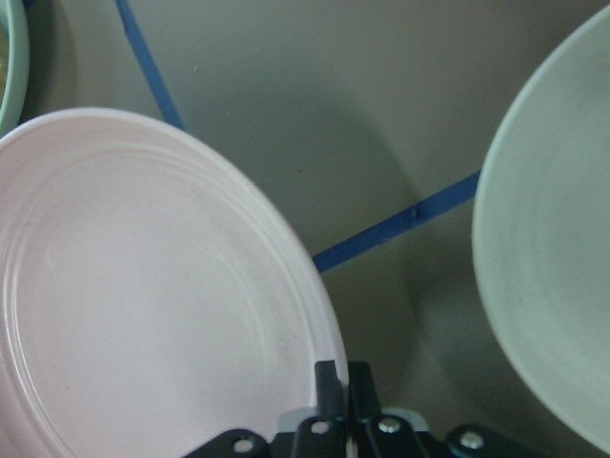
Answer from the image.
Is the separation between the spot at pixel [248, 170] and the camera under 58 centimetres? yes
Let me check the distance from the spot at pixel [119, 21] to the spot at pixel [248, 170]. around 128 millimetres
